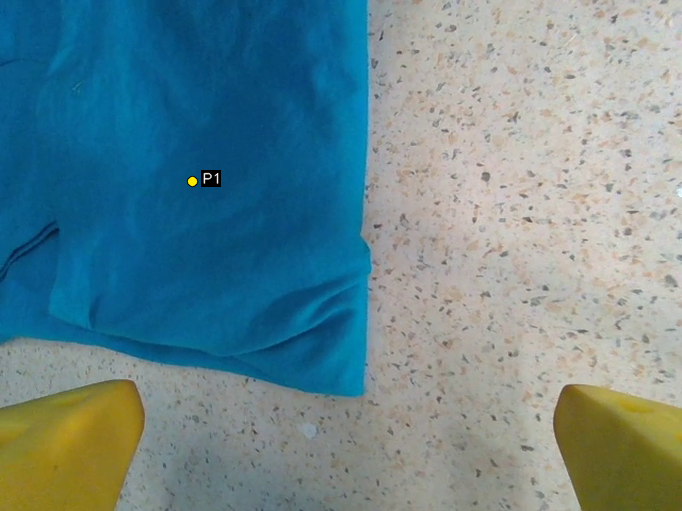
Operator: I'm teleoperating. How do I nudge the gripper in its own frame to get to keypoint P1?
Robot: Left by 3.1 inches, then up by 0.5 inches, then forward by 5.2 inches.
